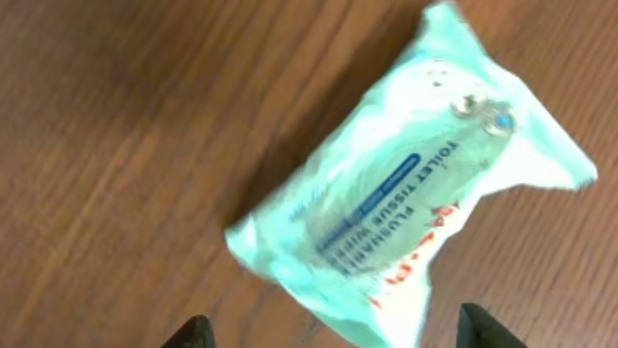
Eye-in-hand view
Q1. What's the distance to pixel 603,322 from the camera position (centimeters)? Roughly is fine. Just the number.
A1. 22

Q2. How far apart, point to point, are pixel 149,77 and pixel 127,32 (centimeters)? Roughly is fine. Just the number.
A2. 2

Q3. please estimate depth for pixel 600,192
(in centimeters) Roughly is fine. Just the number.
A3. 22

